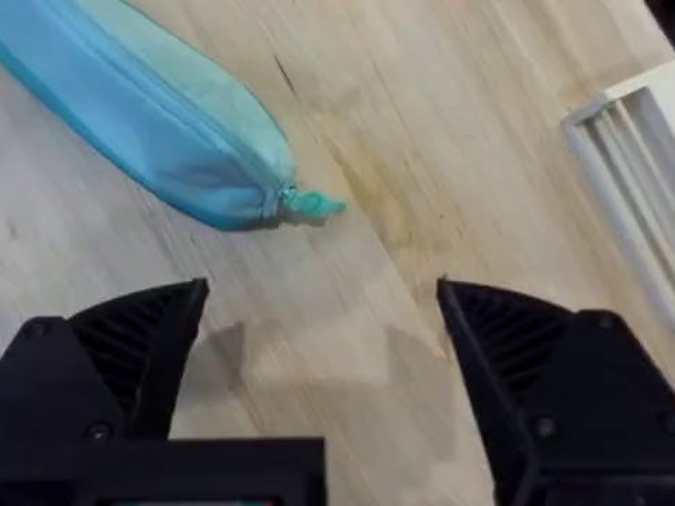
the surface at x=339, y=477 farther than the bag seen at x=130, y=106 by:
5.9 cm
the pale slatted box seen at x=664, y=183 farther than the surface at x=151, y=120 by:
10.7 cm
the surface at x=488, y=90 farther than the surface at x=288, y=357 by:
6.2 cm
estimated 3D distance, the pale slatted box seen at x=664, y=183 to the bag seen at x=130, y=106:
36.8 cm
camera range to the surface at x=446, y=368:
36.2 cm
